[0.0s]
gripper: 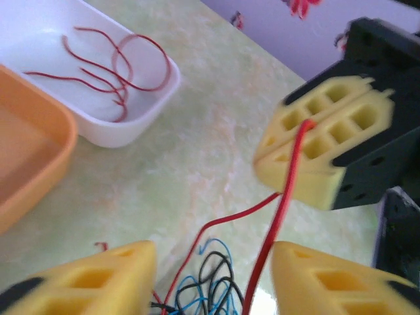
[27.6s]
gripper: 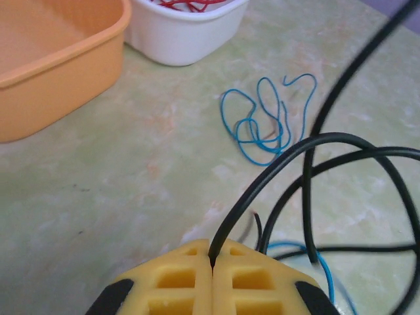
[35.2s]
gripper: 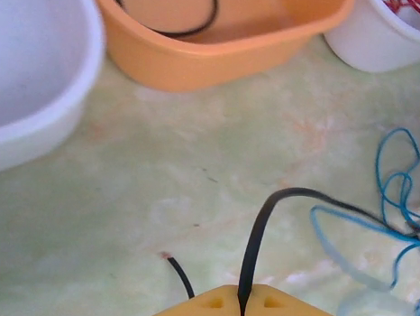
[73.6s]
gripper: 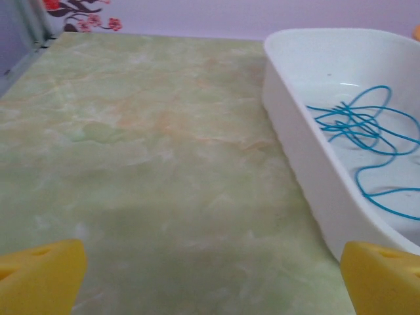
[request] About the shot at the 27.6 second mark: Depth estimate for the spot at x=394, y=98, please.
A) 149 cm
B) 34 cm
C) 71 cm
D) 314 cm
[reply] B)
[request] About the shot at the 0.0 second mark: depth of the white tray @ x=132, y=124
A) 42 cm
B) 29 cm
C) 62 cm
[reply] B)
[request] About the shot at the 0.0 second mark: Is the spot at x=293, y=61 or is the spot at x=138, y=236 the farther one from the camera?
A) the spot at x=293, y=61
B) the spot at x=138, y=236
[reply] A)
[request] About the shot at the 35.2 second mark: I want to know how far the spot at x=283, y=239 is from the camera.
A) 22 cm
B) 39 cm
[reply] A)
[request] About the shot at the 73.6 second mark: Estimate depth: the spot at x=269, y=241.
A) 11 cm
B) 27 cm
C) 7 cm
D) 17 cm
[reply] D)
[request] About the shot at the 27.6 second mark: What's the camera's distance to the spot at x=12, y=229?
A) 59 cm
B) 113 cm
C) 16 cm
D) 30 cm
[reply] C)
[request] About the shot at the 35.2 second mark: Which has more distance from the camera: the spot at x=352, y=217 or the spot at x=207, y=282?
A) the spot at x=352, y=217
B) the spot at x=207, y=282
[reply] A)
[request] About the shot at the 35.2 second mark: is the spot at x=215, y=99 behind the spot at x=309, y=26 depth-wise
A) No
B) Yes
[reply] B)
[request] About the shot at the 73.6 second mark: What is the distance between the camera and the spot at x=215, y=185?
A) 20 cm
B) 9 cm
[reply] A)
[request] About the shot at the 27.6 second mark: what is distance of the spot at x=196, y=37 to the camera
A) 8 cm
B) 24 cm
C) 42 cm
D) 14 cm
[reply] B)
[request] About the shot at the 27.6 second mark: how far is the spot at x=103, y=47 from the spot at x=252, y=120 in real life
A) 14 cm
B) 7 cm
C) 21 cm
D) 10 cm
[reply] A)
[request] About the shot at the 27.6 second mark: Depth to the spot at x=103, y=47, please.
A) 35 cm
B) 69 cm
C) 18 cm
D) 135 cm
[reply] C)
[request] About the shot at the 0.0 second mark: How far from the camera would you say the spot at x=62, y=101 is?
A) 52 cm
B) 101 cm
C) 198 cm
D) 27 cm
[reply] D)
